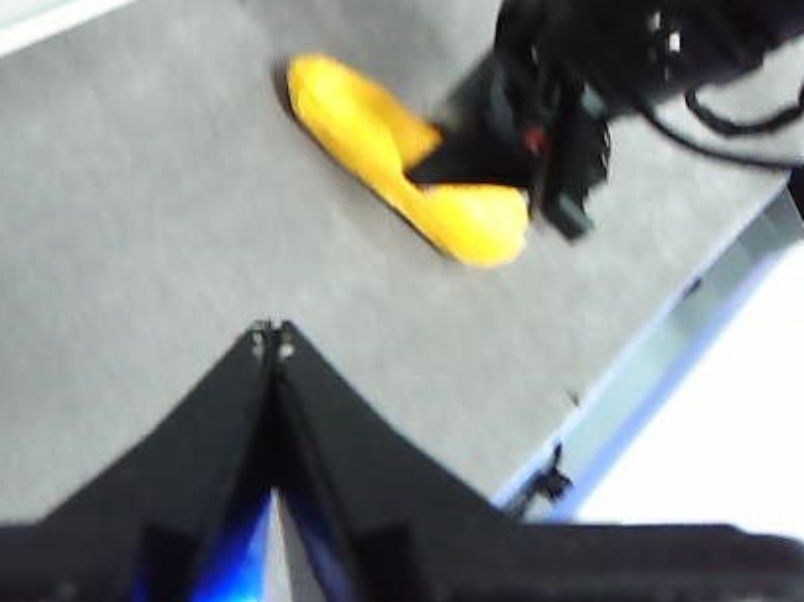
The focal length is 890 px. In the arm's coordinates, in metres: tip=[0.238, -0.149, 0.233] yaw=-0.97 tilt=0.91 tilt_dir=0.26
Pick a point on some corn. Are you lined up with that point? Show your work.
Corn: at (396, 160)
Where the gripper would land if it went straight down: (20, 538)
Gap right in the picture ≈ 0.140 m
Gap up in the picture ≈ 0.158 m
Picture right, in the arm's axes = (cos(yaw), sin(yaw)) = (cos(-0.97), sin(-0.97)) = (0.565, -0.825)
Picture up, in the arm's axes = (-sin(yaw), cos(yaw)) = (0.825, 0.565)
Move = gap right × picture right + gap up × picture up = 0.140 × (0.565, -0.825) + 0.158 × (0.825, 0.565) = (0.209, -0.026) m
Goal = tip + move = (0.238, -0.149) + (0.209, -0.026) = (0.447, -0.175) m
Distance to move = √(0.209² + (-0.026)²) = 0.211 m
Lined up (within 0.02 m)? 0.211 ≥ 0.02, so no
